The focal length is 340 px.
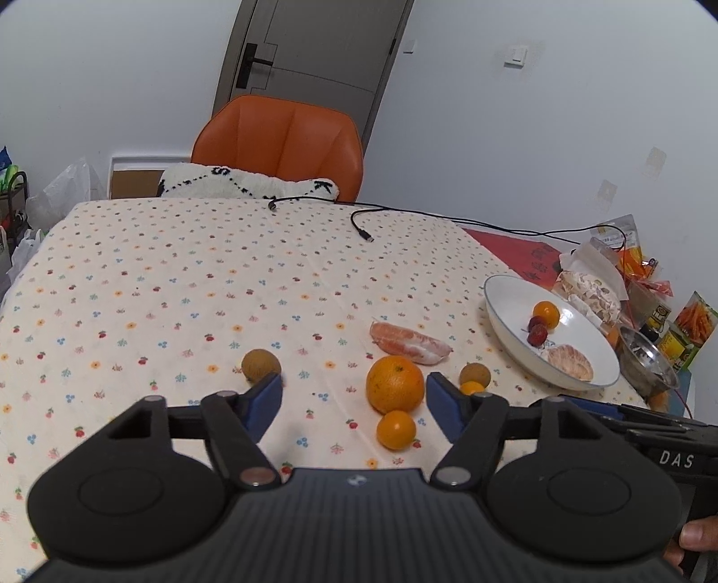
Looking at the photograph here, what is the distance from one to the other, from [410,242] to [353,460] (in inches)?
15.28

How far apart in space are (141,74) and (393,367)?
1.665m

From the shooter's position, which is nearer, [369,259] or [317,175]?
[369,259]

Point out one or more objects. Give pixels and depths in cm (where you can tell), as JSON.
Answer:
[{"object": "pomelo wedge", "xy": [410, 343], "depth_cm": 27.7}, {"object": "cloth", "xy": [179, 278], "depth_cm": 28.4}, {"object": "longan", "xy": [261, 366]}, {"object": "kumquat", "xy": [396, 429], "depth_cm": 19.7}, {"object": "plate", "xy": [507, 310], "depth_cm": 39.6}, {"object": "orange", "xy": [395, 385], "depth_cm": 21.4}]

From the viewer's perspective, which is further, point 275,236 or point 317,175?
point 317,175

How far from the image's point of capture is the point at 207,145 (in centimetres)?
75.6

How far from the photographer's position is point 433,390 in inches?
5.42

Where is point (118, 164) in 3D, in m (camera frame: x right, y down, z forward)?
(-1.134, -0.642, 1.192)

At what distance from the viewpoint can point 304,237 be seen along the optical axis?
431 millimetres

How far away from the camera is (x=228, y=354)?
23.1cm

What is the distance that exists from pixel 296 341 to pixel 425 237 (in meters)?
0.360

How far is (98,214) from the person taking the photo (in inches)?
13.25

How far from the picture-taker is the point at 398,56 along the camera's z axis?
147.7 cm

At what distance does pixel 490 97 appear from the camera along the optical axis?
1.053 meters

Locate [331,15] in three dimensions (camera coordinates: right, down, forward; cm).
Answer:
(-12.8, -143.1, 121.9)

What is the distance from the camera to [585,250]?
1.558 feet

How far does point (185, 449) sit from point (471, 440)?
0.159 m

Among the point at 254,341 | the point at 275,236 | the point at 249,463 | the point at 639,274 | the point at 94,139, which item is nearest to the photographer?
the point at 249,463
